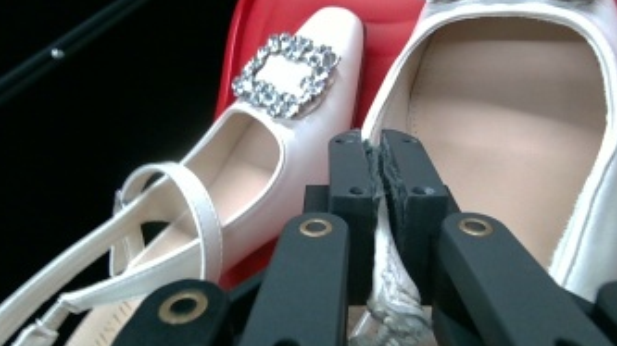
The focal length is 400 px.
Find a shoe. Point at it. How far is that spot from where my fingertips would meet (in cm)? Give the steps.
Where the fingertips would meet: pixel (369, 165), depth ~ 11.2 cm
Shoe: pixel (225, 195), depth ~ 21.8 cm
Ahead = object depth - fingertip depth = 21.8 - 11.2 = 10.6 cm
Right of the fingertips ~ -7.0 cm
Down from the fingertips ~ 2.2 cm
Distance = sqrt(ahead**2 + right**2 + down**2) = sqrt(10.6**2 + (-7.0)**2 + 2.2**2) = 12.9 cm
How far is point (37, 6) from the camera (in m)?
0.886
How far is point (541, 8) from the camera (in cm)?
10.9
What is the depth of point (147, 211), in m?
0.197
